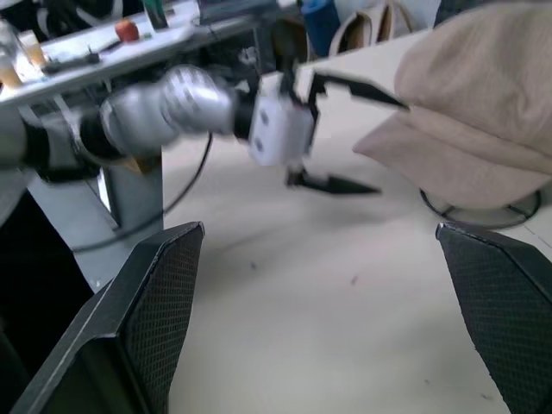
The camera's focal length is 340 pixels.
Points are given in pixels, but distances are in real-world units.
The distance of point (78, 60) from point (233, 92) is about 1043 millimetres.
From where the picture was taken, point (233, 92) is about 309 millimetres away.
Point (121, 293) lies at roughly 63 millimetres from the camera.
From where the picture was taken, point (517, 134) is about 292 millimetres away.
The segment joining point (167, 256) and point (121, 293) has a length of 13 millimetres.
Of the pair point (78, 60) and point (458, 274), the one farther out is point (78, 60).
